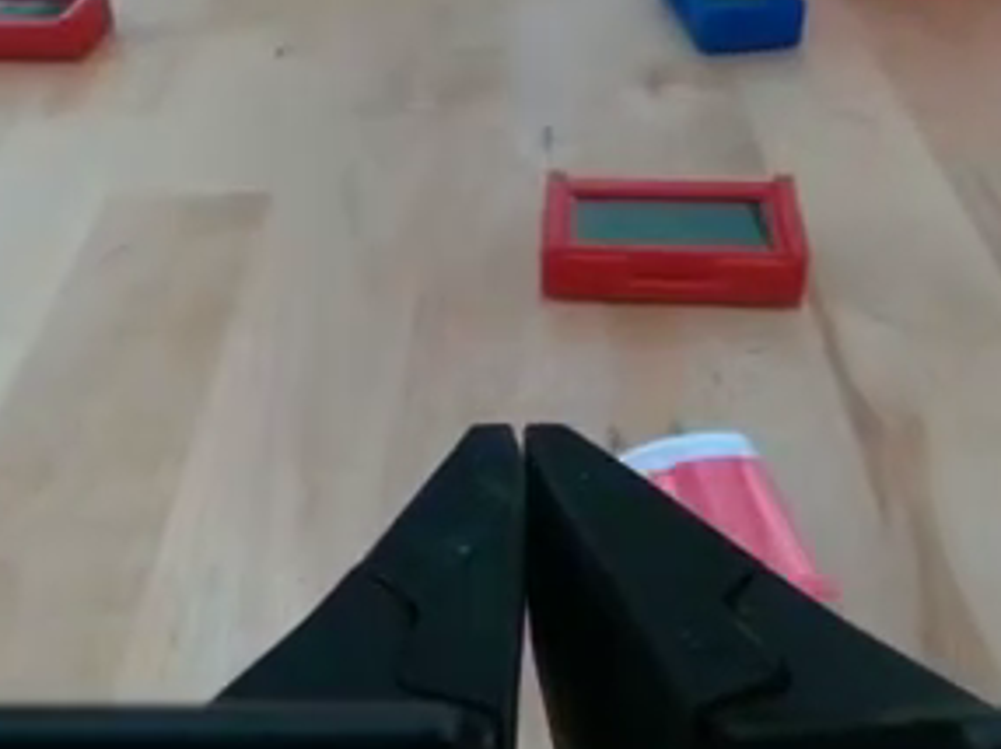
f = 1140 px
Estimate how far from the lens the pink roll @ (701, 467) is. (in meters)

Around 0.190m.

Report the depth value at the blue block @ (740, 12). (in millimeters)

That's 368mm.

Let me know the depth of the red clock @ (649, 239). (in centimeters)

It's 27.4cm away.

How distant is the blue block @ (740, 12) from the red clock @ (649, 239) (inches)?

Approximately 5.2in.

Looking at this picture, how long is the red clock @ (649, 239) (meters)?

Probably 0.060m.

